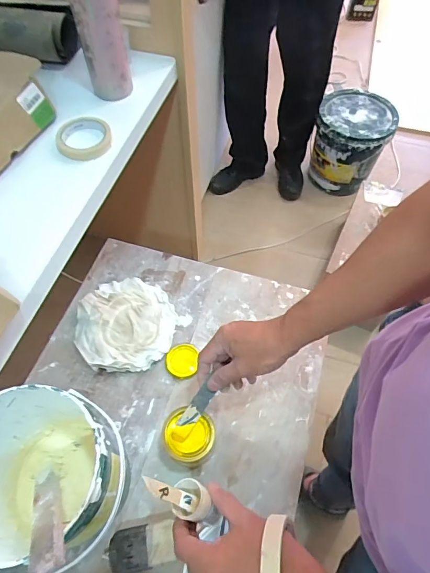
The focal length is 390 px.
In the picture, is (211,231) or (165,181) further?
(211,231)

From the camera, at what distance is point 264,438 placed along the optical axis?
60.7 cm

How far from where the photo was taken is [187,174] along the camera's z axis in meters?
1.187

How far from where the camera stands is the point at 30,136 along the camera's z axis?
2.203 feet

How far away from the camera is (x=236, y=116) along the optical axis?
1.499 m

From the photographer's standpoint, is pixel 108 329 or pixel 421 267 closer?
pixel 421 267

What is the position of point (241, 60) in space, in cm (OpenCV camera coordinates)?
(8.9, -76.4, 130.2)

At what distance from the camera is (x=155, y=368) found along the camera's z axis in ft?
2.171

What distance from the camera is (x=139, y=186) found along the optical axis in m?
1.219

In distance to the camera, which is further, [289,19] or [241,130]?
[241,130]

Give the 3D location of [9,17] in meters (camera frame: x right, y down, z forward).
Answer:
(-0.404, -0.529, 0.759)

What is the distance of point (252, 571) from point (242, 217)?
142.5 centimetres

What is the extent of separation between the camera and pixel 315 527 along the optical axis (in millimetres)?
1095

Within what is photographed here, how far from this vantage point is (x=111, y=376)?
65.4 centimetres

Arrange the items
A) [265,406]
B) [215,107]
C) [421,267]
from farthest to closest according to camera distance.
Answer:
[215,107] > [265,406] > [421,267]

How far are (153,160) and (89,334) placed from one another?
64.2 cm

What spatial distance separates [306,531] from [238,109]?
143.4 cm

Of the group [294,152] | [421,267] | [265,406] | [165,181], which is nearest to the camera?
[421,267]

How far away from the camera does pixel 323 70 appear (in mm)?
1417

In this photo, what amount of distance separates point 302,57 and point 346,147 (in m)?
0.365

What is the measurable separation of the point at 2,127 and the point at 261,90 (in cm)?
107.2

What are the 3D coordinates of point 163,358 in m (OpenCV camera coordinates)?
(-0.089, 0.125, 0.667)

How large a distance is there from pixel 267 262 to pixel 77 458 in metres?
1.171
